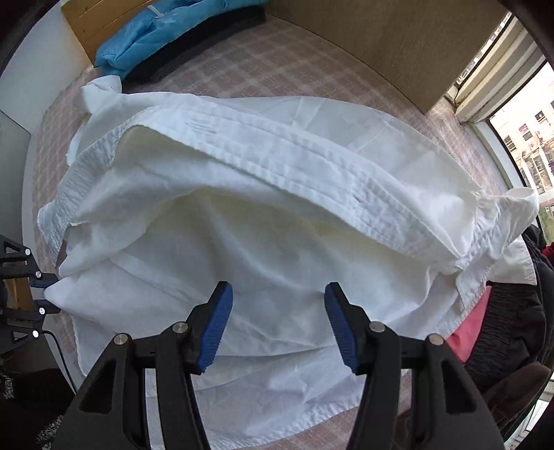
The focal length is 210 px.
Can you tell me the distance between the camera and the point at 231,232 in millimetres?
129

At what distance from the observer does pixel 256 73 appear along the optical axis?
20.8 cm

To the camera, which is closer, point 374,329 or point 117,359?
point 117,359

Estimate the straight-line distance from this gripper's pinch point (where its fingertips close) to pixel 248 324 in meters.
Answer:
0.033

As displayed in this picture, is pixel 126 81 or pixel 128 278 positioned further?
pixel 126 81

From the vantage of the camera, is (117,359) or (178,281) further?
(178,281)

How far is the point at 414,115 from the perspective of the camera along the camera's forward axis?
198 millimetres

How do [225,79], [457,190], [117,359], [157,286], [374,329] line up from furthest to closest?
[225,79]
[457,190]
[157,286]
[374,329]
[117,359]

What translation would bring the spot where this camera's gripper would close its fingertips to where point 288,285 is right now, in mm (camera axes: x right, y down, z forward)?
(5, -2, 1)

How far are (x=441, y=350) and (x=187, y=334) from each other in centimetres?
9.8

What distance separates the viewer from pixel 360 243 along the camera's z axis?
0.129 meters

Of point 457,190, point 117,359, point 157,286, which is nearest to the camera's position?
point 117,359

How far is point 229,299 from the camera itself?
11.2 centimetres

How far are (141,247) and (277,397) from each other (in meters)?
0.168

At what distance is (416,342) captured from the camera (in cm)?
6.4

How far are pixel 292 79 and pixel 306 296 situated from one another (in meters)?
0.234

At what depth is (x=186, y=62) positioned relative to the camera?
0.704 ft

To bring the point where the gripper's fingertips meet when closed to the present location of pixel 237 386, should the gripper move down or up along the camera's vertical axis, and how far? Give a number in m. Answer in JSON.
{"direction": "down", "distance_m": 0.098}

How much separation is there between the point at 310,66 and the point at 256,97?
0.092 meters

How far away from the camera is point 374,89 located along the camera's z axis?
0.204 metres

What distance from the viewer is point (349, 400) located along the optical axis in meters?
0.140

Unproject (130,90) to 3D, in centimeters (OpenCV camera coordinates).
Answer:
(-22.7, -21.6, 21.4)

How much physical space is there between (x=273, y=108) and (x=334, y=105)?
67 millimetres

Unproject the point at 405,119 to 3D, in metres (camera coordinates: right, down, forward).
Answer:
(0.154, -0.134, 0.196)

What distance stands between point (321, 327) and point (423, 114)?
0.280m

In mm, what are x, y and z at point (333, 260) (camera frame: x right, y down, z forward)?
(35, 18, 127)

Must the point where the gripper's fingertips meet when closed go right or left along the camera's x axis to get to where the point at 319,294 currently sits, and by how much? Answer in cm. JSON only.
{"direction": "right", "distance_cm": 2.5}
